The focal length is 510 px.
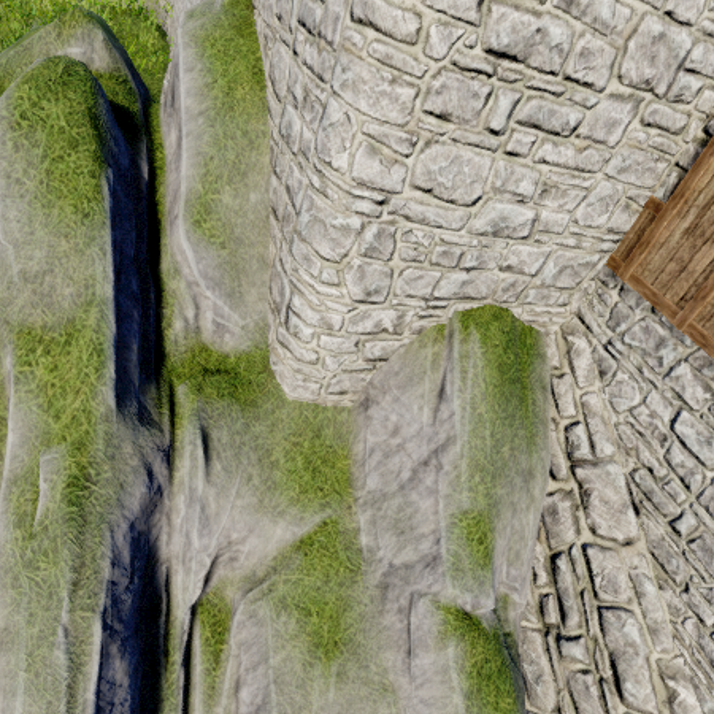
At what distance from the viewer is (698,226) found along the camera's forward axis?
568 centimetres

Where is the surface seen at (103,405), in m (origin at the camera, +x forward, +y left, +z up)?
(5.29, 2.58, -0.50)

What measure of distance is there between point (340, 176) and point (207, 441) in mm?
3520

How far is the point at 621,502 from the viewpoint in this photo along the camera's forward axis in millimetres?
6511

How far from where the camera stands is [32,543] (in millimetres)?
4890

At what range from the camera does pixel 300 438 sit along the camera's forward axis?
682cm

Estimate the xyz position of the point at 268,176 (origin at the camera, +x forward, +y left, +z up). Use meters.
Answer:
(6.82, 1.15, 2.38)

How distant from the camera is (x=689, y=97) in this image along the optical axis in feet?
17.6

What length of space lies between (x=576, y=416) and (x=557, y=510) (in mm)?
1390

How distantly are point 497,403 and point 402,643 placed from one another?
3069 mm

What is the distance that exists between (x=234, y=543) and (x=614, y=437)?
17.2ft

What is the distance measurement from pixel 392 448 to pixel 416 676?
2.63 metres

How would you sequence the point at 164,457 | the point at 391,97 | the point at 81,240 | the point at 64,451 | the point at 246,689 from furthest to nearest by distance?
the point at 246,689 > the point at 164,457 > the point at 81,240 > the point at 64,451 > the point at 391,97

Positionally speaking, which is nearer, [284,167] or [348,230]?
[348,230]

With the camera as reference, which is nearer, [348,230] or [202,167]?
[348,230]

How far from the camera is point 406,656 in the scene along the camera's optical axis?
5.88 meters

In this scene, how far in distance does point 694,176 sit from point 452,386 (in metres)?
3.64

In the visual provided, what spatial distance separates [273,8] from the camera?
655cm

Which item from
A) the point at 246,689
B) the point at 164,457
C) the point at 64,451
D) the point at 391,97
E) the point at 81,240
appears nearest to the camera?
the point at 391,97

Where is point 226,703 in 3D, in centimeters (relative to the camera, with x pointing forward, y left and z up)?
(654, 167, -446)

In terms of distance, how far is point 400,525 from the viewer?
6.29 meters

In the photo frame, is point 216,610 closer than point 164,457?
No

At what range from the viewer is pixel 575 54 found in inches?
182
